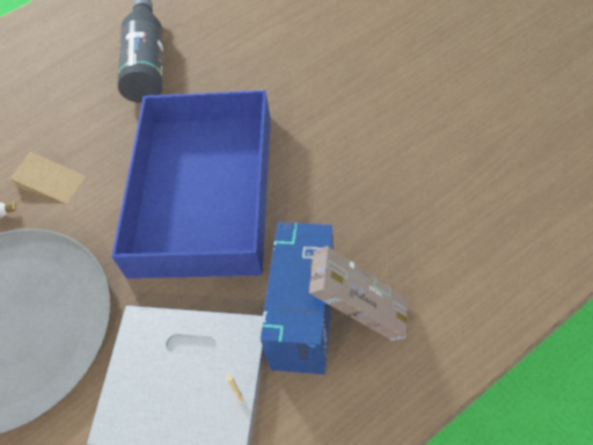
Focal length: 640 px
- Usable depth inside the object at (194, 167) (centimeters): 4.9
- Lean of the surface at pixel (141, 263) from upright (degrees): 0
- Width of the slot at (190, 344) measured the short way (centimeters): 2.1
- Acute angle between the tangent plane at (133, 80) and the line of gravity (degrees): 0
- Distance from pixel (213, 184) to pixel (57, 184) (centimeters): 20.5
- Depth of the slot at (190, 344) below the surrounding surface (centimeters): 0.7
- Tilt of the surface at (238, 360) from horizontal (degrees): 0
